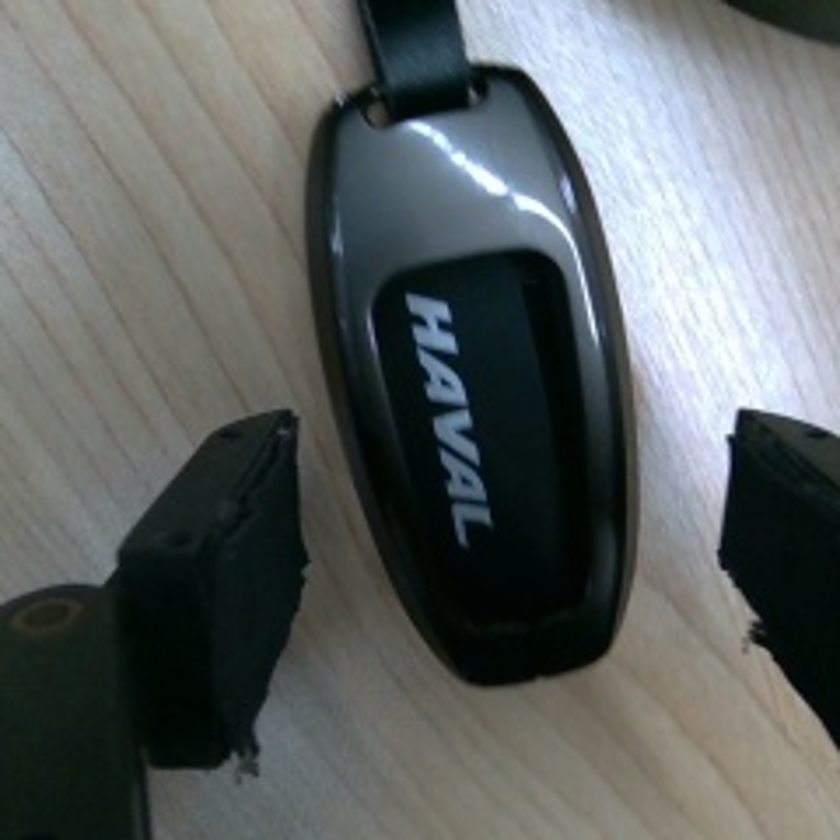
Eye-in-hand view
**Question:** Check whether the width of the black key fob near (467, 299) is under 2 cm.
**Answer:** no

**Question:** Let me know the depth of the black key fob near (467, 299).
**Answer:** 10.7 cm

